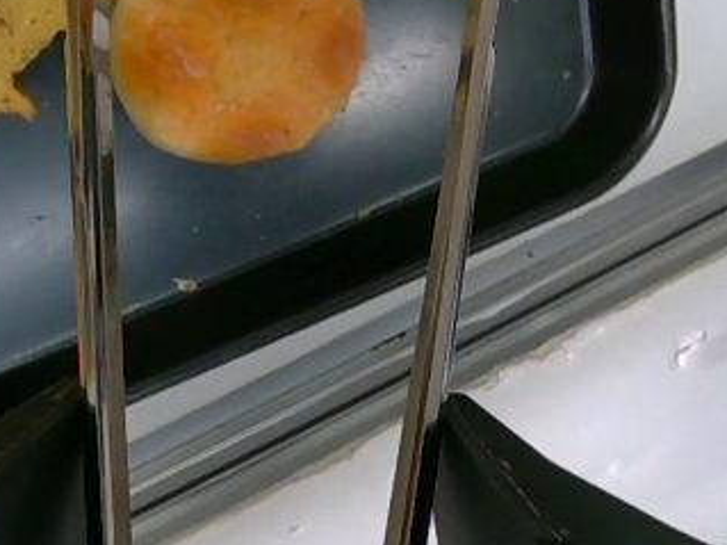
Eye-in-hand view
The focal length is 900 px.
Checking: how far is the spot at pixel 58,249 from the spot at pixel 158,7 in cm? 8.5 centimetres.
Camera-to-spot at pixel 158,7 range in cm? 21.4 centimetres.
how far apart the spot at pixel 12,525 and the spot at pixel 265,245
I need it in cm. 19.4 centimetres.
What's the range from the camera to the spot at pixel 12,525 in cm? 10.2 centimetres.
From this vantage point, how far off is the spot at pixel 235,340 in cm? 27.9 centimetres.
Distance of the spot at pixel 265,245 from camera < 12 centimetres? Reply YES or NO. NO.
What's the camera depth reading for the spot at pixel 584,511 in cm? 9.2 centimetres.
